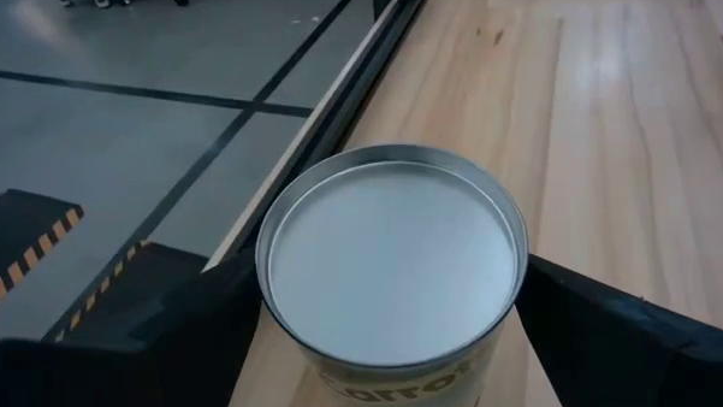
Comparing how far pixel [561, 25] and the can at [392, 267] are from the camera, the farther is pixel [561, 25].
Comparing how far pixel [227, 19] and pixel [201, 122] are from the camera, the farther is pixel [227, 19].
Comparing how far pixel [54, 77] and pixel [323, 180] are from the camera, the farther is pixel [54, 77].
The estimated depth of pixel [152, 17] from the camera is 2.80 metres.
